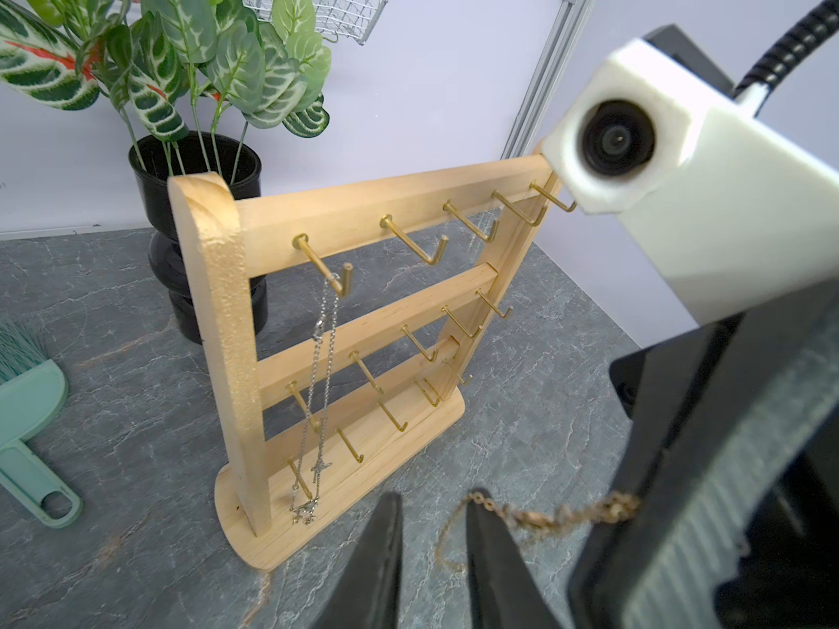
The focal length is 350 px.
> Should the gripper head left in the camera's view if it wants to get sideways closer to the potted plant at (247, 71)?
Yes.
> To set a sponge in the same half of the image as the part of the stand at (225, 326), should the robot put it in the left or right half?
Left.
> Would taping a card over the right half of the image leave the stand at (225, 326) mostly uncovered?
Yes.
